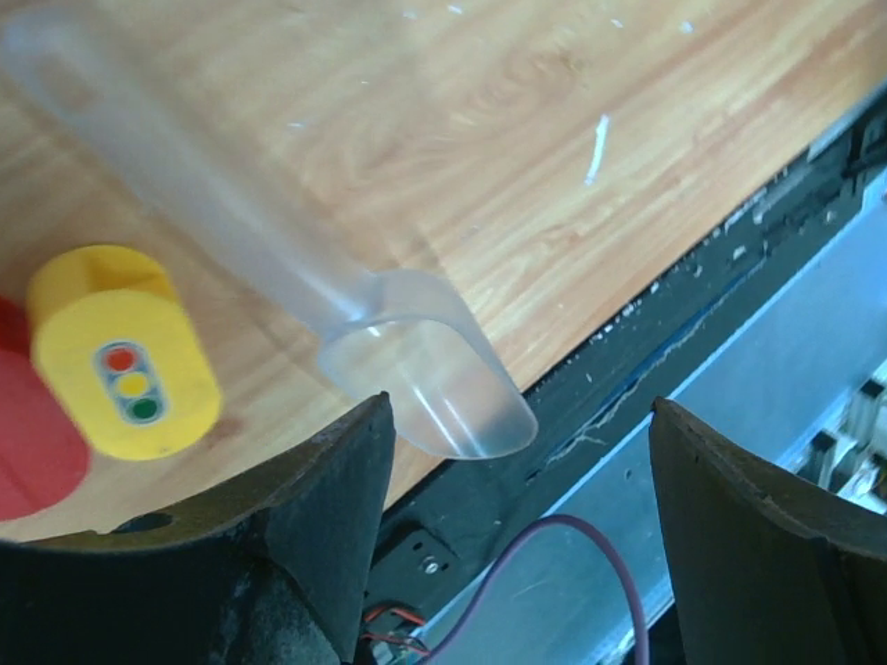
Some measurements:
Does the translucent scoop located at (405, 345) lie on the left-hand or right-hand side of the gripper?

Left.

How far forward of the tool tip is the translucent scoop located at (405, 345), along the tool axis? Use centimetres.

9.3 cm.

